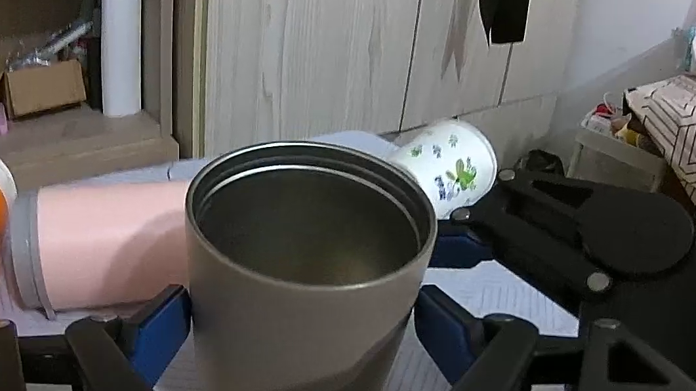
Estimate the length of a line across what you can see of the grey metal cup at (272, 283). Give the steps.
True span ≈ 6.1 cm
Endpoints: (189, 283), (420, 283)
Apparent span = 420 − 189 = 231 px
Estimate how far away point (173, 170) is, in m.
0.386
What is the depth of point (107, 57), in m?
0.665
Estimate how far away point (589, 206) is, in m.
0.153
